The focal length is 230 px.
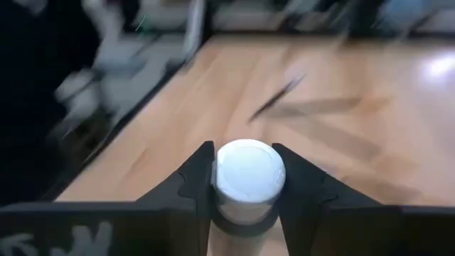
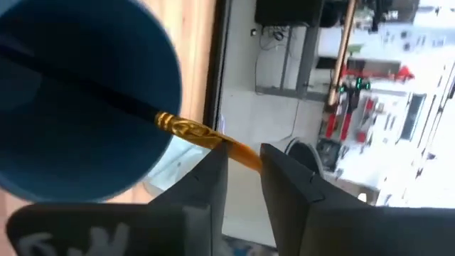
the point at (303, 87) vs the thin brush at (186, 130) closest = the thin brush at (186, 130)
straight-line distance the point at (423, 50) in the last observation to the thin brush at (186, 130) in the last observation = 4.053 m
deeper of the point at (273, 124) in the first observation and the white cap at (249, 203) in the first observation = the point at (273, 124) in the first observation
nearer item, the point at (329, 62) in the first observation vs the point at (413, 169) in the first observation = the point at (413, 169) in the first observation
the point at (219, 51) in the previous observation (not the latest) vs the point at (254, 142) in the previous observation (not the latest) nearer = the point at (254, 142) in the previous observation (not the latest)
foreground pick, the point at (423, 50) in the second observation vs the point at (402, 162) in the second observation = the point at (423, 50) in the second observation
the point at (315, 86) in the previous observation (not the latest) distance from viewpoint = 0.388 m
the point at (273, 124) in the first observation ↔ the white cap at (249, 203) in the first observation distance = 0.251 m
